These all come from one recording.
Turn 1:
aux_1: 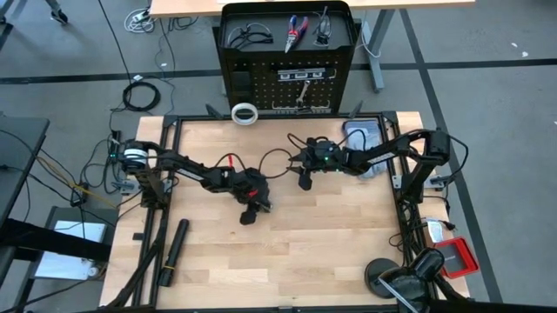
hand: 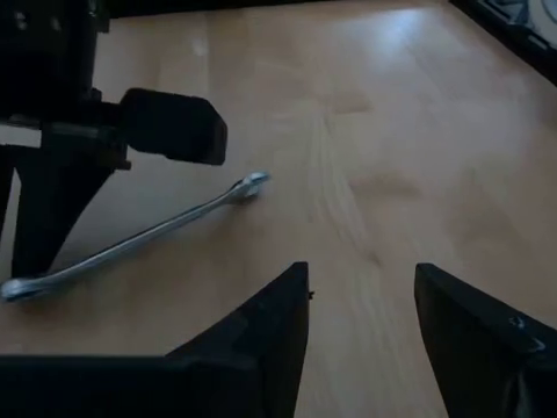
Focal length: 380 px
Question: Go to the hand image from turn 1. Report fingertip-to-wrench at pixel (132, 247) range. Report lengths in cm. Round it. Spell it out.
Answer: fifteen centimetres

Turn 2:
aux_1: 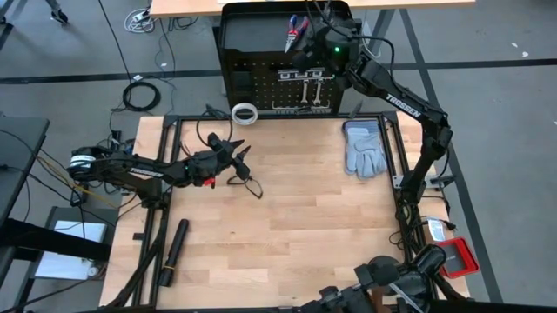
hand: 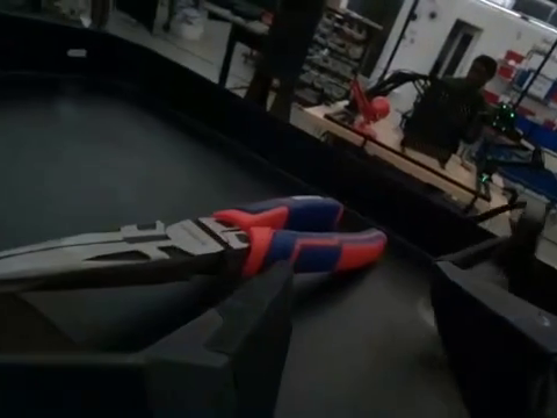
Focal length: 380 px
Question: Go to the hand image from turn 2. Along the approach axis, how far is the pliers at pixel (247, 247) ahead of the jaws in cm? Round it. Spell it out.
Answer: four centimetres

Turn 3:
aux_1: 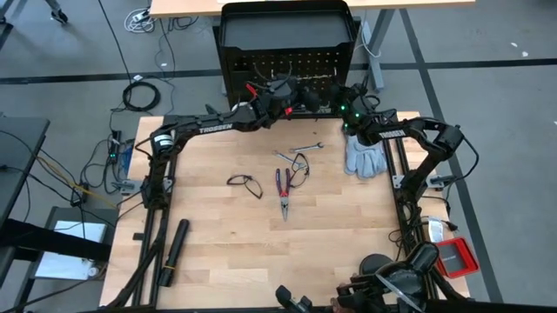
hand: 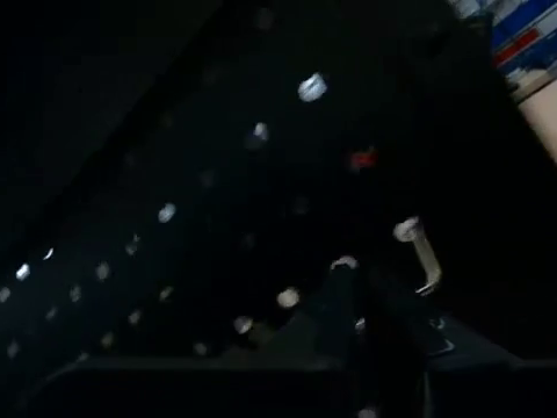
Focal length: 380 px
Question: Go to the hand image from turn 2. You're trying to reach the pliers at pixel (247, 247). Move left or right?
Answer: left

